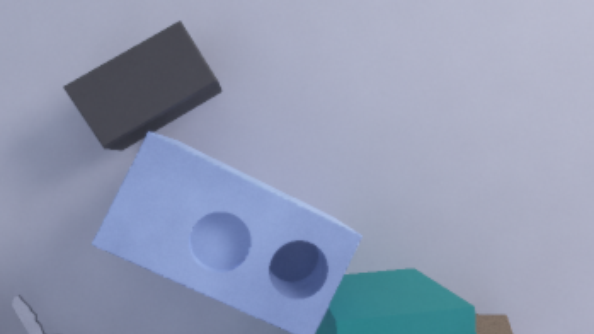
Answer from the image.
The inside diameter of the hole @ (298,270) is 1 inch.
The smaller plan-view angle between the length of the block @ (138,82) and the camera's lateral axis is 32 deg.
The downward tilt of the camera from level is 85 deg.
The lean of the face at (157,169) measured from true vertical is 90 deg.
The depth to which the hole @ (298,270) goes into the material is 1 inch.
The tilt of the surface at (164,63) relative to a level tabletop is 0 deg.
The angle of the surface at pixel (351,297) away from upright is 0 deg.
